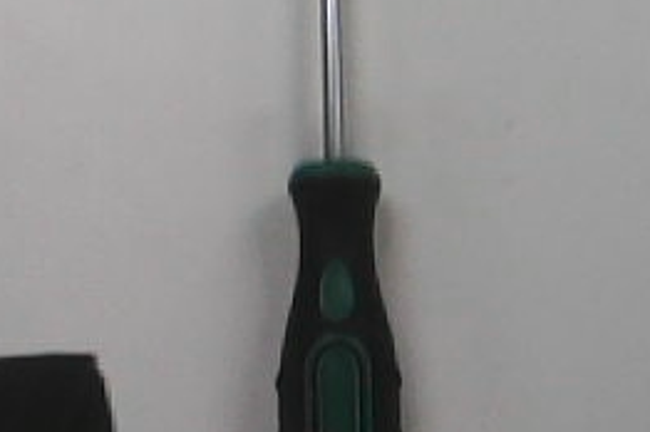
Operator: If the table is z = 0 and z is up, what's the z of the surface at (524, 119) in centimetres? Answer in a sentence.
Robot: The surface at (524, 119) is 0.0 cm above the table.
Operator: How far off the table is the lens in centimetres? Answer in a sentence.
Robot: The lens's height over the table is 34.2 cm.
